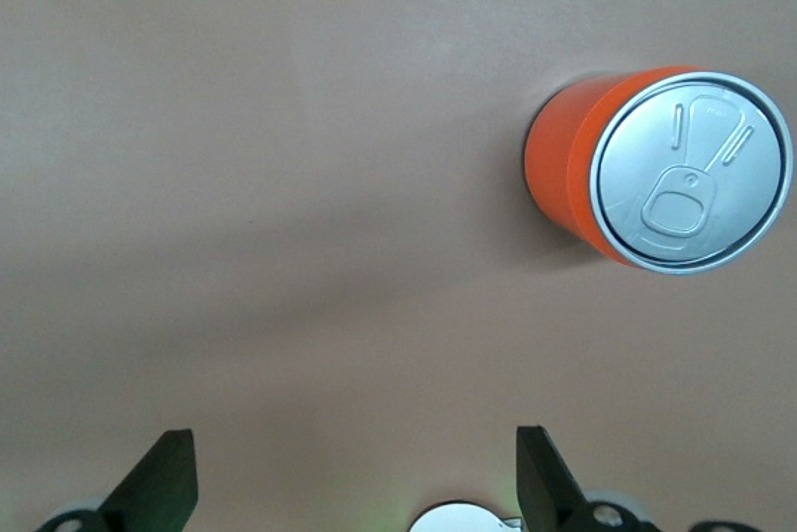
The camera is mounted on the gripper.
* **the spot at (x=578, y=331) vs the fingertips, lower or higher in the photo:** higher
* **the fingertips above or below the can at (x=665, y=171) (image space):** below
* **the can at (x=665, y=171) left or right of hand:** right
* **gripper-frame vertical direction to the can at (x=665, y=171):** up
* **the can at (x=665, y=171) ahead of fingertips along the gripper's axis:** 28 centimeters
